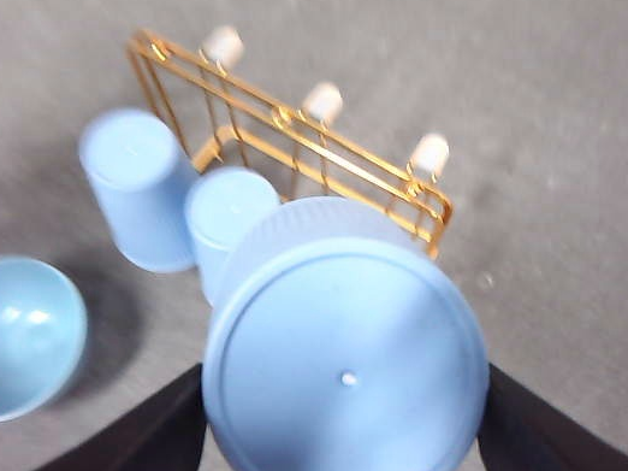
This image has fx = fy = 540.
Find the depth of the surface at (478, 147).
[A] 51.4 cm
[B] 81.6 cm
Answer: [A]
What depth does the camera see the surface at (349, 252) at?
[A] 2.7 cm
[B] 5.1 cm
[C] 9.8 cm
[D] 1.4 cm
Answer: [C]
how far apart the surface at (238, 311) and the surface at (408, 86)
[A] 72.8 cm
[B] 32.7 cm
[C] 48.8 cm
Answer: [C]
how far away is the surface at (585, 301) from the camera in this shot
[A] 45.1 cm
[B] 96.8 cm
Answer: [A]
